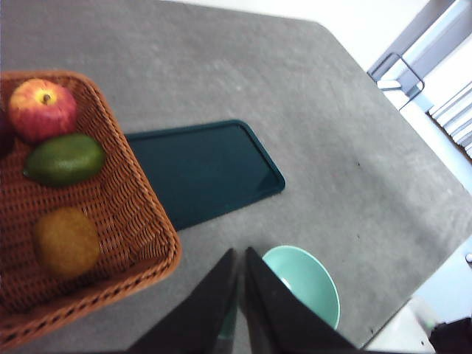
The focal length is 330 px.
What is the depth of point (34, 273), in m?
0.33
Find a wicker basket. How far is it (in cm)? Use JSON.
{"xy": [141, 214], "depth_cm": 37.9}
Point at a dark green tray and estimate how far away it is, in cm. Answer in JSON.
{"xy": [203, 170], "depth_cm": 51.4}
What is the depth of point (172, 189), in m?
0.47
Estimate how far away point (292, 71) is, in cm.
83.4
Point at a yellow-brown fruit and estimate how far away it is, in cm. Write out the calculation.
Position in the image: (66, 243)
Edges: (54, 211), (80, 276)
Size in the image = sqrt((80 - 54)^2 + (276 - 211)^2) = 70 px
Actual size ≈ 6.9 cm
Distance from the camera = focal length * actual size / size in the image = 330 * 6.9 / 70 = 32.5 cm
